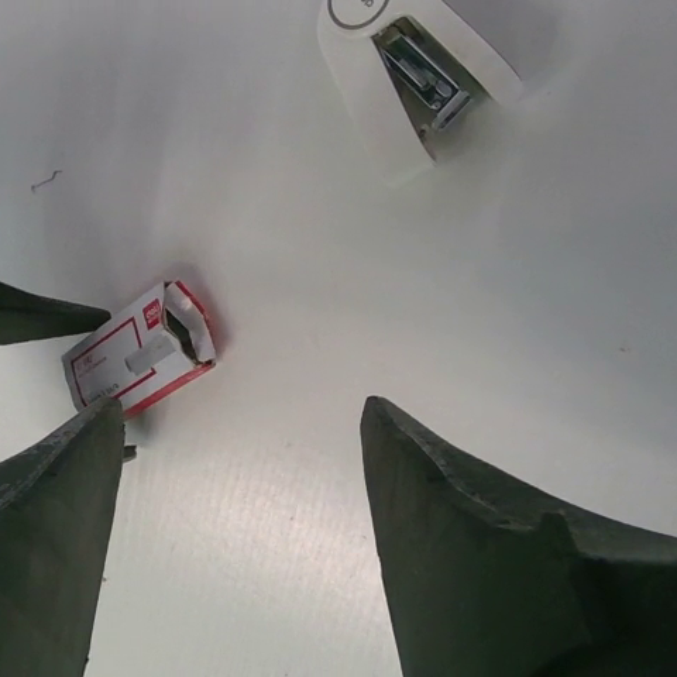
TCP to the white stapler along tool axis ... 3.8 inches
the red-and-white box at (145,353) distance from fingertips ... 4.1 inches
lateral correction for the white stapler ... 2.0 inches right
